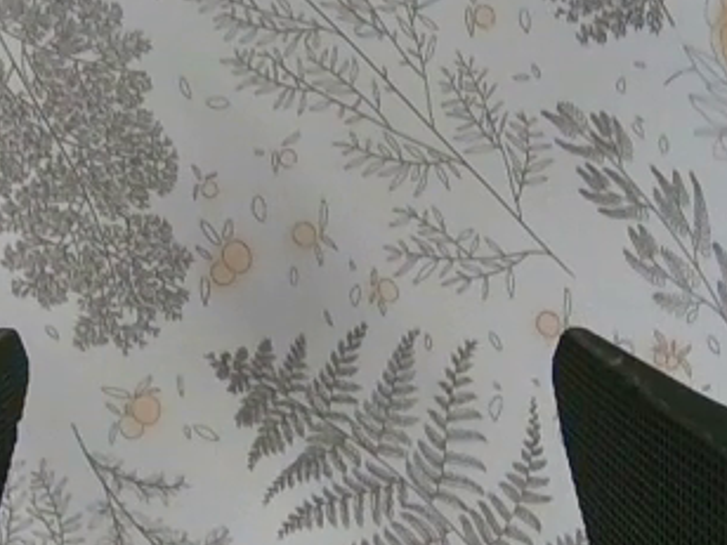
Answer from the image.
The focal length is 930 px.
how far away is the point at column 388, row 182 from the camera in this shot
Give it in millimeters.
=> around 316 mm
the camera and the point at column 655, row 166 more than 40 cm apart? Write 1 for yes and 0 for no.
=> 0
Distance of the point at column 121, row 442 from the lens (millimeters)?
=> around 310 mm
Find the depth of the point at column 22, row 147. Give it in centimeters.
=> around 31 cm
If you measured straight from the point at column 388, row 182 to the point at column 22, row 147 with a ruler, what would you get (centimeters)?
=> around 12 cm
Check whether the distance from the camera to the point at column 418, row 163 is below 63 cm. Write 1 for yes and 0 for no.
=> 1
